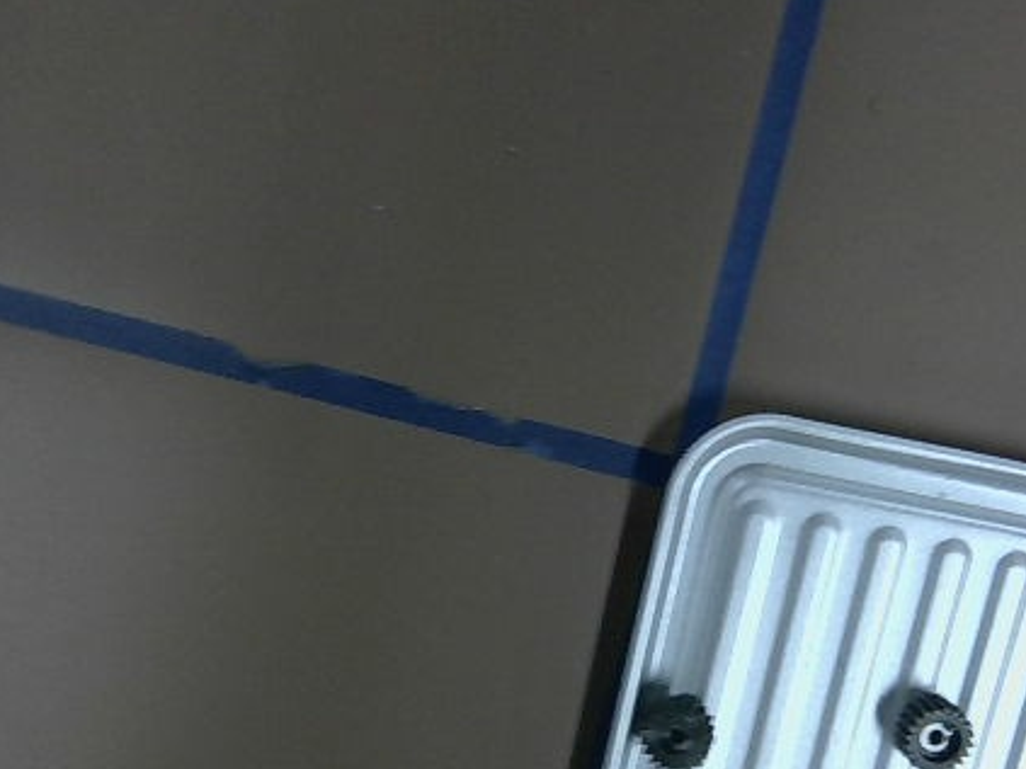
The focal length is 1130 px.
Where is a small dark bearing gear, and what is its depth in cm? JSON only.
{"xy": [673, 724], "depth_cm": 33.2}
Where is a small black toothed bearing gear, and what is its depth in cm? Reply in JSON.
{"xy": [932, 726], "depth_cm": 33.9}
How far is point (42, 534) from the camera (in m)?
0.327
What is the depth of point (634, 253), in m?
0.321
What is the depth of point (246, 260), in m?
0.316
